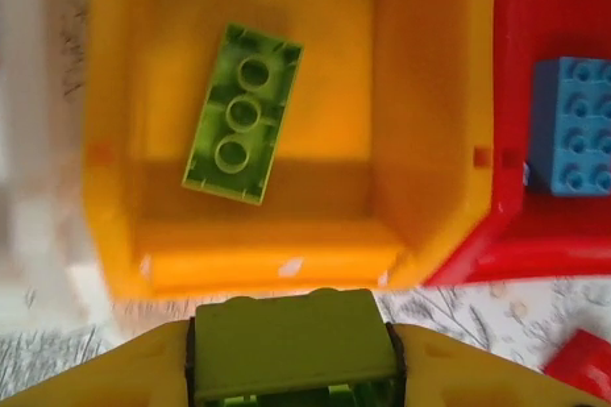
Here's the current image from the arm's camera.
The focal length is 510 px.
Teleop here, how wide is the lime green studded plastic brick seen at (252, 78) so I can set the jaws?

30mm.

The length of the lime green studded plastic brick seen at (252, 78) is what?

64mm.

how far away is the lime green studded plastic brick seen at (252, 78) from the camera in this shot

198mm.

